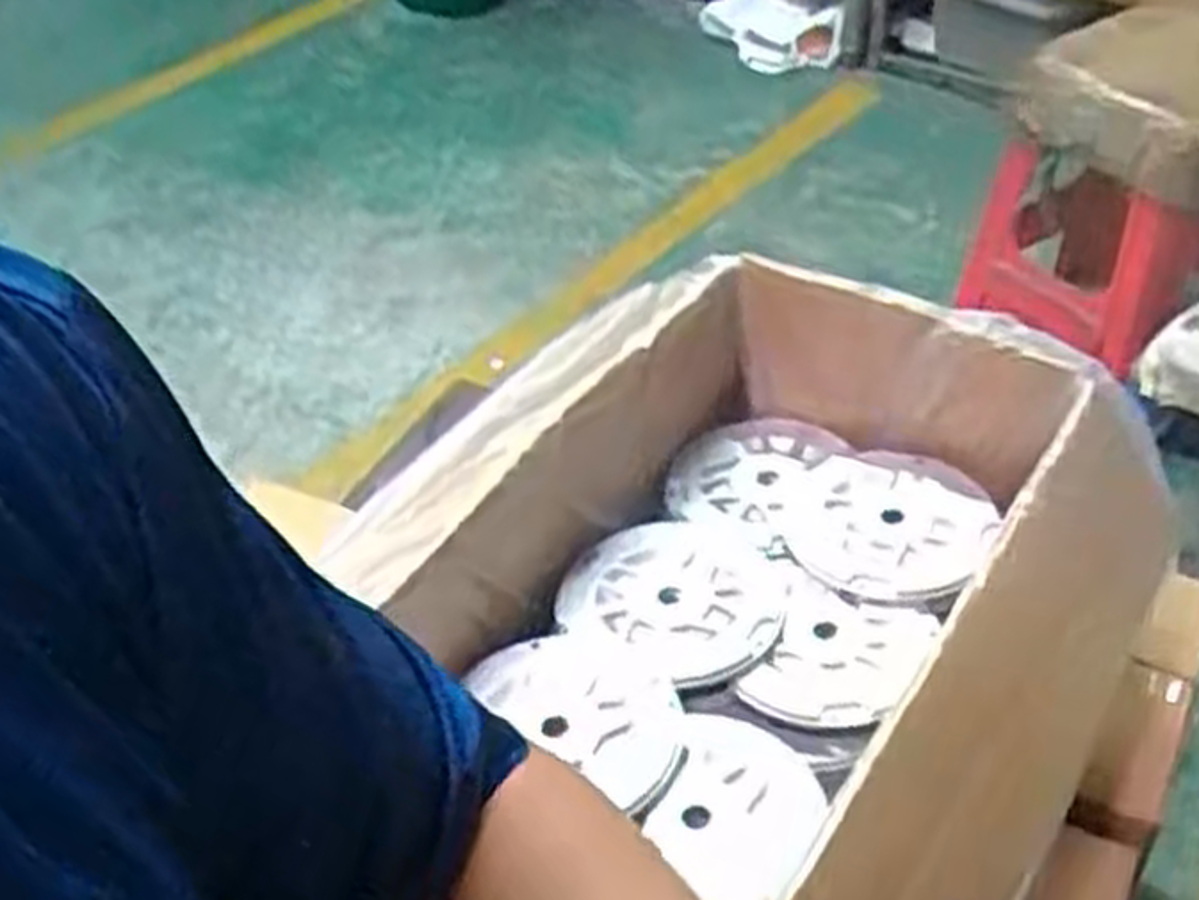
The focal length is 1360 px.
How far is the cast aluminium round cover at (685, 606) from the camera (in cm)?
85.5
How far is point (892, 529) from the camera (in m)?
0.90
